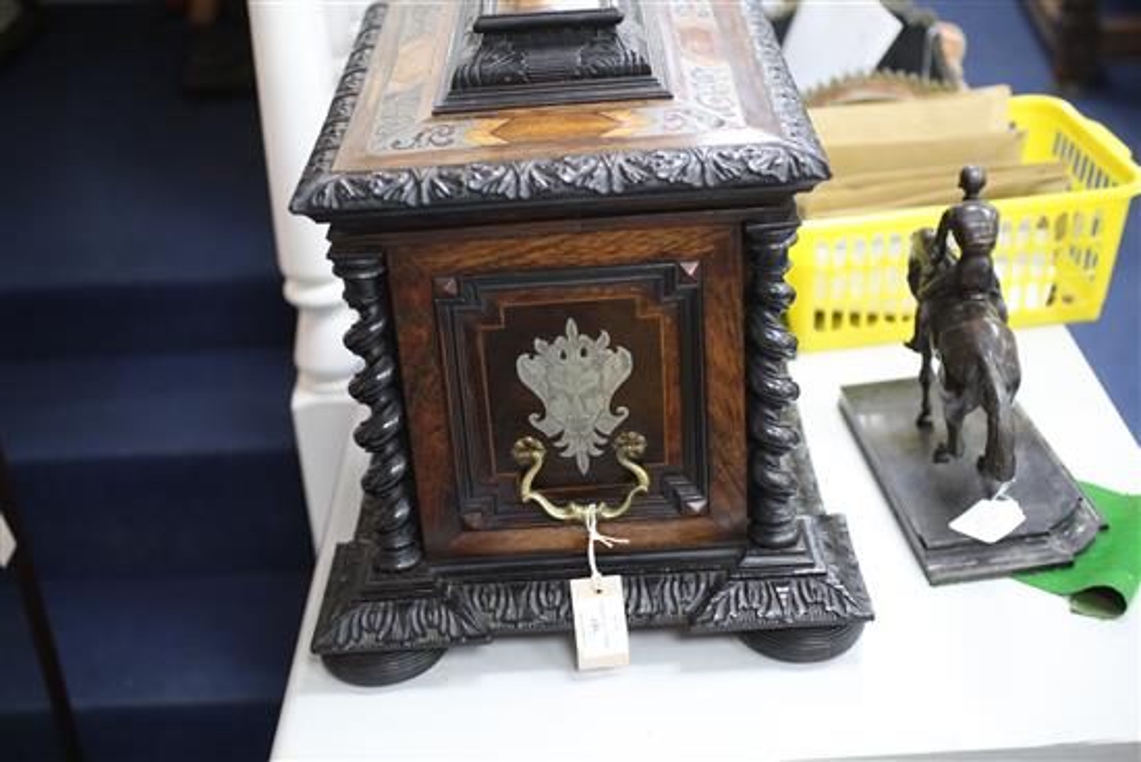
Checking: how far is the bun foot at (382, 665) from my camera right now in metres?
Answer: 1.39
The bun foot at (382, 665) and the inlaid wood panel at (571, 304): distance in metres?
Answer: 0.25
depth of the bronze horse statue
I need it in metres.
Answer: 1.42
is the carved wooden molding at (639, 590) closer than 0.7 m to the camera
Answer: Nope
